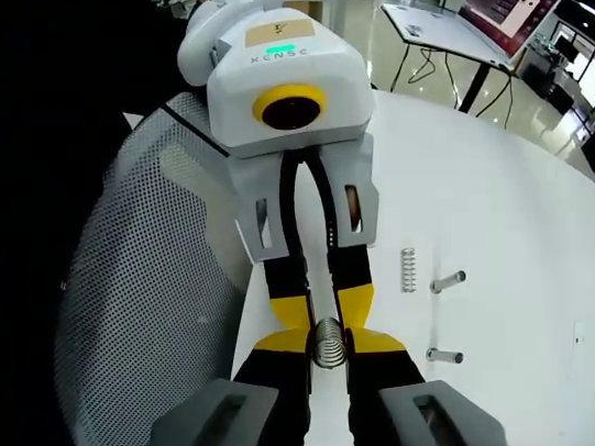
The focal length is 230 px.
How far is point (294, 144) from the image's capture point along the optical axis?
0.115 meters

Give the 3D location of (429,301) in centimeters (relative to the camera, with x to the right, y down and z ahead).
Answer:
(15.0, 9.1, 22.6)

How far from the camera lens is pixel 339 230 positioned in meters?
0.122

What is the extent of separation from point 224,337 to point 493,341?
13.60 inches

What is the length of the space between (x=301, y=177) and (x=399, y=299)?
0.203 meters

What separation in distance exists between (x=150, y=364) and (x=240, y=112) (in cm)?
22.9

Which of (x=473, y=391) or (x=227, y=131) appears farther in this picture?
(x=473, y=391)

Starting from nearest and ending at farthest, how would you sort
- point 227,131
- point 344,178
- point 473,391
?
1. point 227,131
2. point 344,178
3. point 473,391

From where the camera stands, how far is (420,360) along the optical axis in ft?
0.644

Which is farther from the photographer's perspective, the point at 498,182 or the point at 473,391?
the point at 498,182

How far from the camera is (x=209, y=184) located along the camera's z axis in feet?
0.788

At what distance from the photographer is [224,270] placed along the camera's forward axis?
0.871ft

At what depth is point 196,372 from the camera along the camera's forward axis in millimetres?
208

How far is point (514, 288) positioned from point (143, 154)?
1.529ft

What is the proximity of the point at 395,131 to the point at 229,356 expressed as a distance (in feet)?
1.415

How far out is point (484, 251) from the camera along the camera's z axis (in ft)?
0.801

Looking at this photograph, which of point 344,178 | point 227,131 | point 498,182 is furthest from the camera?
point 498,182

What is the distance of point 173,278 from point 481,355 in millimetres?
361

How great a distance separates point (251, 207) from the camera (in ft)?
0.411

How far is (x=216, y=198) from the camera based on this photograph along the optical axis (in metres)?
0.253

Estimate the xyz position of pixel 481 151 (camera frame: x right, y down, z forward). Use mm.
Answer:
(345, -142, 327)

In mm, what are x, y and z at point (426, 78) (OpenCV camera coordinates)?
(955, -1135, 1343)

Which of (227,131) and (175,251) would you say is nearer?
(227,131)
